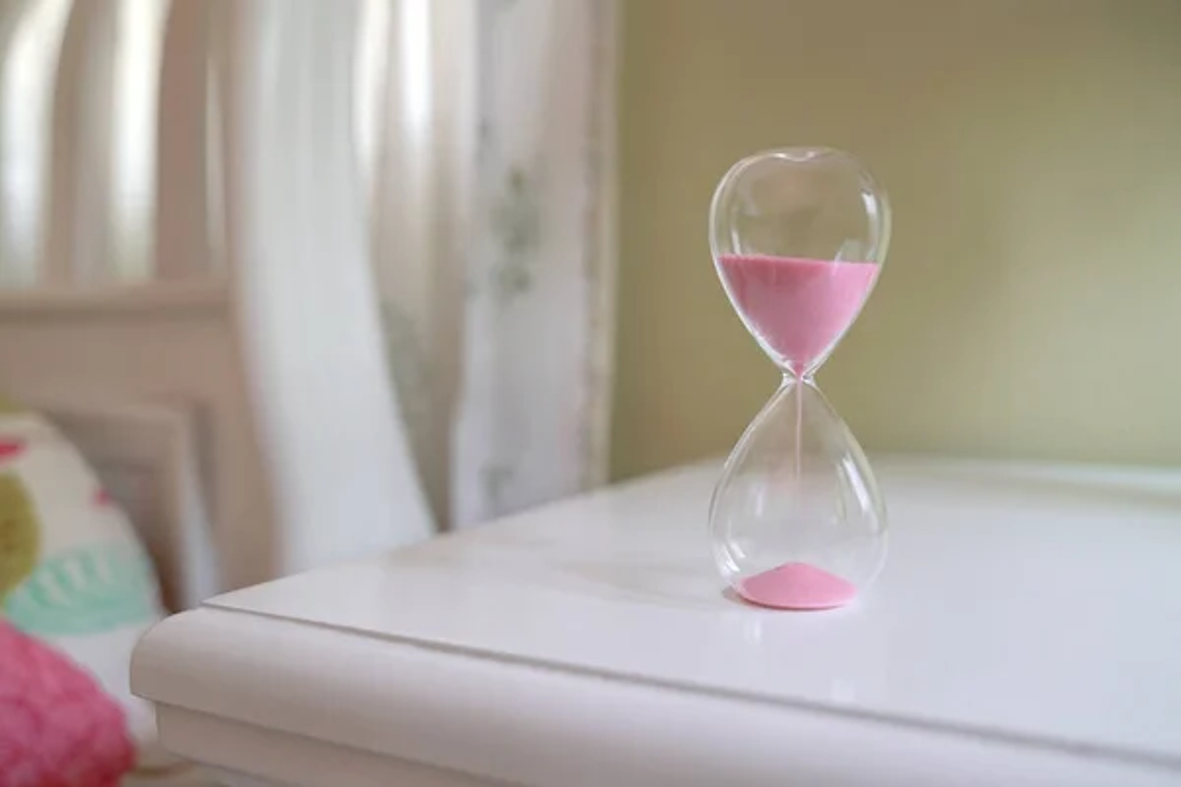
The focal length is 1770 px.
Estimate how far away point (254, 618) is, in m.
0.53
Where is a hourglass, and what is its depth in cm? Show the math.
Position in the image: (800, 321)
Edge pixels: (796, 608), (800, 148)
Size in the image = √((800 − 796)² + (608 − 148)²) = 460 px
Physical size ≈ 14.0 cm
Depth = focal length × physical size ÷ size in the image = 1770 × 14.0 ÷ 460 = 53.9 cm
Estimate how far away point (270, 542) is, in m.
0.70
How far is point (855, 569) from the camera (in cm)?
54.7
